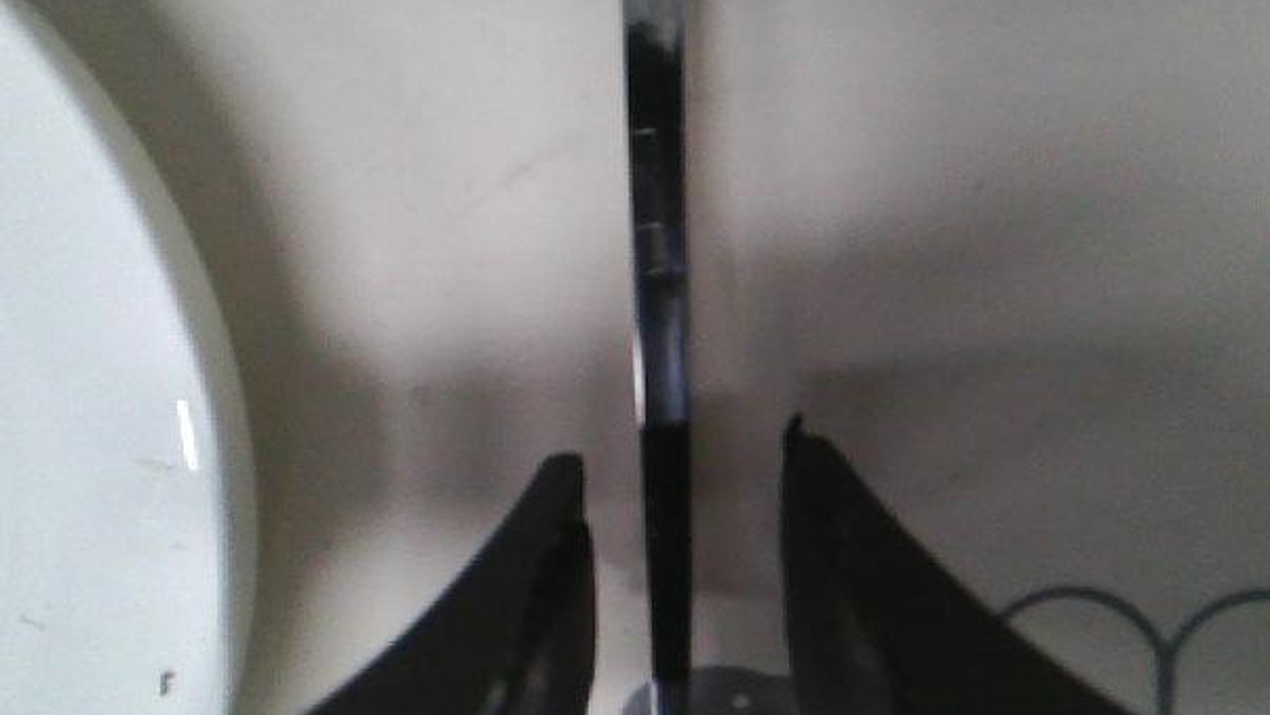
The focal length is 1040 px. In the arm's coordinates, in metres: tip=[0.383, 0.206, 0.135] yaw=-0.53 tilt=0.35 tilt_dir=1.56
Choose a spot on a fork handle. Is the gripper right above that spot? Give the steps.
Fork handle: at (659, 266)
Spot straight below the gripper: (714, 486)
Gap right in the image ≈ -0.006 m
Gap up in the image ≈ 0.028 m
Image right, in the arm's axes = (cos(yaw), sin(yaw)) = (cos(-0.53), sin(-0.53)) = (0.863, -0.506)
Image up, in the arm's axes = (-sin(yaw), cos(yaw)) = (0.506, 0.863)
Move = gap right * image right + gap up * image up = -0.006 * (0.863, -0.506) + 0.028 * (0.506, 0.863) = (0.009, 0.027) m
Target = tip + move = (0.383, 0.206) + (0.009, 0.027) = (0.392, 0.233) m
Length of the move = sqrt(0.009^2 + 0.027^2) = 0.028 m
Lined up (within 0.02 m)? 0.028 >= 0.02, so no
